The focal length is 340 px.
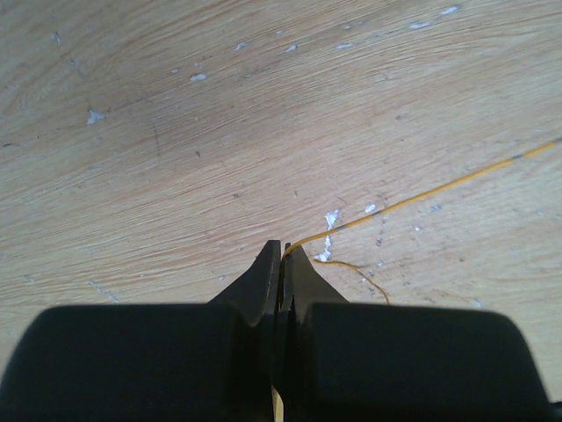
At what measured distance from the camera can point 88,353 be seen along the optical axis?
0.105 ft

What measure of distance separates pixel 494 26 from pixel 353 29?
7.0 centimetres

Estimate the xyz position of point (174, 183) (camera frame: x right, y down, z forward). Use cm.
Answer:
(-6.5, -1.8, 21.4)

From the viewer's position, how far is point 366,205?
0.699 ft

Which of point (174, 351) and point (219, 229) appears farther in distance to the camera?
point (219, 229)

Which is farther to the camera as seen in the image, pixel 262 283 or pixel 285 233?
pixel 285 233

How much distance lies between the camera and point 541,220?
0.210m

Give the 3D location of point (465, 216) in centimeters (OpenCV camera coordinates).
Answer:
(11.6, 0.3, 21.2)

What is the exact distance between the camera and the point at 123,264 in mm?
241

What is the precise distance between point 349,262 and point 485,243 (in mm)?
88

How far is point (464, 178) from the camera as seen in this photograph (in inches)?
7.96

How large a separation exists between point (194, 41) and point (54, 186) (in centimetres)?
13.0

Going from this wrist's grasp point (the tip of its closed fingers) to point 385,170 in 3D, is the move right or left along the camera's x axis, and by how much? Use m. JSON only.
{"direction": "right", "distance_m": 0.069}

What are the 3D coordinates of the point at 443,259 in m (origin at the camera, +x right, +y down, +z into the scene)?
(0.108, 0.032, 0.226)

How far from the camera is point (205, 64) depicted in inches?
7.28

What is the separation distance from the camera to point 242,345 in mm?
44

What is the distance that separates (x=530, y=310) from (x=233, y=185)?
0.735 feet

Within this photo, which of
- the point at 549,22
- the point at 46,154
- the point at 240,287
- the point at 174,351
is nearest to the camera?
the point at 174,351

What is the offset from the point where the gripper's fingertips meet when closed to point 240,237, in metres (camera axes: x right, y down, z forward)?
(-0.020, -0.001, 0.078)

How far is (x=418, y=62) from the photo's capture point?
0.586 feet

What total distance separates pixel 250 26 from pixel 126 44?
0.067 meters

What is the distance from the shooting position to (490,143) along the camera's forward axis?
0.193 meters

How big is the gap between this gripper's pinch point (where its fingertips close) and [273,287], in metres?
0.057

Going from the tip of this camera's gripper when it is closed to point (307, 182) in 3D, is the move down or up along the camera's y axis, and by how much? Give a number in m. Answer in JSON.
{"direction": "up", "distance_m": 0.036}

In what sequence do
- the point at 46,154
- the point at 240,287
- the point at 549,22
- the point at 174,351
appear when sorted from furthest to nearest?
the point at 46,154 → the point at 549,22 → the point at 240,287 → the point at 174,351

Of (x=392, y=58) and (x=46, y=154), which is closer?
(x=392, y=58)

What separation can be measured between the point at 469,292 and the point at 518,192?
0.075 m
